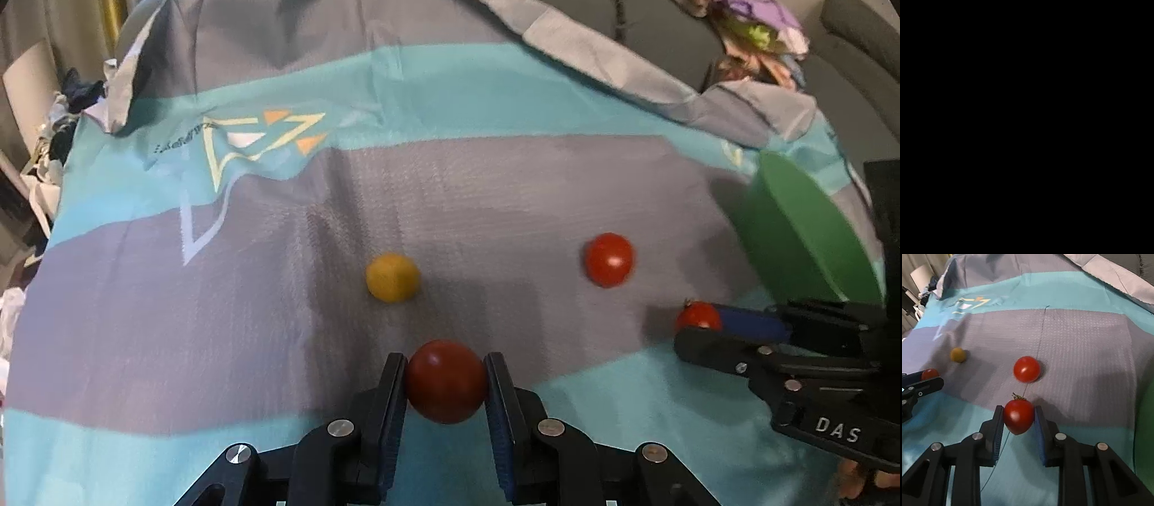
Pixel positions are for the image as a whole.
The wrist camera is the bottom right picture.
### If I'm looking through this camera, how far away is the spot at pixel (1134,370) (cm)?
Approx. 11.5 centimeters

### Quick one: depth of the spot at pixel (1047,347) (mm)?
Approx. 182 millimeters

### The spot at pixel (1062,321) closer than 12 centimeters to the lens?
No

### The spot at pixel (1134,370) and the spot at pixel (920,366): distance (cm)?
Approx. 35.9 centimeters

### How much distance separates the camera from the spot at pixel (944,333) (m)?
Approx. 0.219 meters

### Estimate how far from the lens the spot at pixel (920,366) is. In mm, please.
Approx. 230 millimeters

